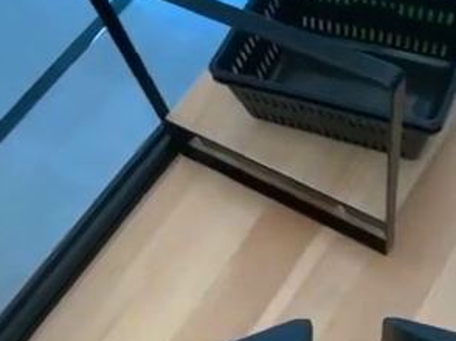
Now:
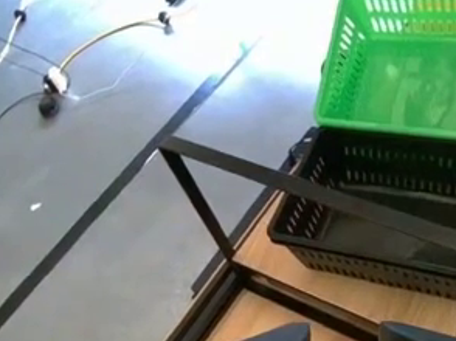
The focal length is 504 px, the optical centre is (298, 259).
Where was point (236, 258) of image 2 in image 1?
[170, 117]
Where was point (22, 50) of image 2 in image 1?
out of view
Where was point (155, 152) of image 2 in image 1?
[104, 28]
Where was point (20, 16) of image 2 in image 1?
out of view
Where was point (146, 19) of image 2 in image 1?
out of view
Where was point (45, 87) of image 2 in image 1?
out of view
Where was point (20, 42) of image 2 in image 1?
out of view
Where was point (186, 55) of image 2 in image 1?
out of view
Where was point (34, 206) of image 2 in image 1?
out of view
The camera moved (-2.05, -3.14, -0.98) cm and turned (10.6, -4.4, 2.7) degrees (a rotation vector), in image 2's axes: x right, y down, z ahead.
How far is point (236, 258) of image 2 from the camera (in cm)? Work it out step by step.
Same point in image 1: (170, 117)
Lens distortion: small
With the camera's turn undone = (170, 117) rotated by (-10.6, 4.4, -2.7) degrees = (210, 220)
Shift in y = 220 − 258 = -38 px
Pixels from centre = 220 − 259 = -39 px
Depth = (focal length × move down − pixels from centre × move ahead) / shift = (504 × (-3.14) − (-39) × (-0.98)) / (-38) = (-1582.56 − 38.22) / (-38) = -1620.78 / (-38) = 42.7 cm
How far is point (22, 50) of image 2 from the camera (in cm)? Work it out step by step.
Same point in image 1: out of view, so can't triangulate
Depth by eye ≈ 251.2 cm
